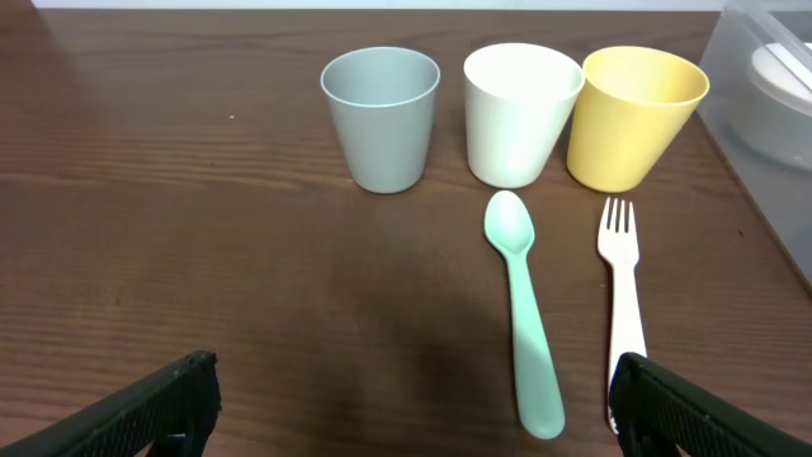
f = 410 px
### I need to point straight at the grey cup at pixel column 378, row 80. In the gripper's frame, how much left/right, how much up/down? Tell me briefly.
Move the gripper 2.2 cm left and 3.7 cm up.

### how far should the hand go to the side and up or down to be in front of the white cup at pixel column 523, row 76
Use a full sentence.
Move 8.5 cm right and 4.0 cm up to align with the white cup at pixel column 523, row 76.

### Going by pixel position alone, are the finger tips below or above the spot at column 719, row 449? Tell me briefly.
In the picture, the finger tips are above the spot at column 719, row 449.

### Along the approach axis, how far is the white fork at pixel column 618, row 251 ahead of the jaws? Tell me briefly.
Around 16.4 cm to go.

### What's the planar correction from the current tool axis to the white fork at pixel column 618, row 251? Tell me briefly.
Move the gripper 13.8 cm right and 5.9 cm down.

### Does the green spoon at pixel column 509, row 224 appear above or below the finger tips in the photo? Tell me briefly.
The green spoon at pixel column 509, row 224 appears above the finger tips in the photo.

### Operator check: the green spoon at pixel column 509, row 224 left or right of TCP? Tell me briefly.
Right, as far as I can tell.

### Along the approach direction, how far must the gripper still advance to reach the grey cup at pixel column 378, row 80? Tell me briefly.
Close to 24.8 cm.

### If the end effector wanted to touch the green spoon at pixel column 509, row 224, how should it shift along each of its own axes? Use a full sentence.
The gripper should go 6.9 cm right, 4.8 cm down and 18.4 cm forward.

